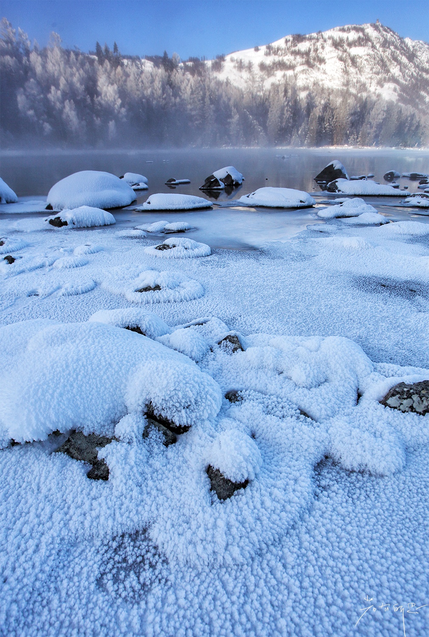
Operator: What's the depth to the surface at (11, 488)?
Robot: Approximately 1426 mm
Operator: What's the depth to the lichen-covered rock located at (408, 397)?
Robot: Approximately 1769 mm
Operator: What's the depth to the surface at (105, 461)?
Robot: Approximately 1499 mm
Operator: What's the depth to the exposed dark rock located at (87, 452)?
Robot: Approximately 1524 mm
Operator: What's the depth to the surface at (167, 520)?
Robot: Approximately 1342 mm
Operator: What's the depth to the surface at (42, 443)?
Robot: Approximately 1566 mm
